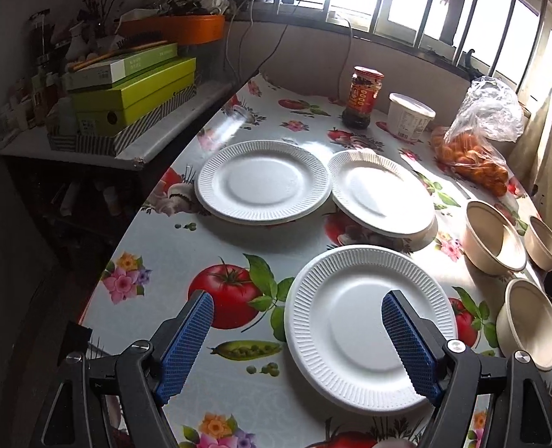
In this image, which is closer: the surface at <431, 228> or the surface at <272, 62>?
It's the surface at <431, 228>.
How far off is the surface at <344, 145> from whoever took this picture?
It's 17.9 in away.
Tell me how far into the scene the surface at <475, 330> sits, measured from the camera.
8.2 in, roughly.
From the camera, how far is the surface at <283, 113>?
The depth is 21.0 in.
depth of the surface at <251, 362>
Looks like 7.4 in.
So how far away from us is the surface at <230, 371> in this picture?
Around 7.1 in.
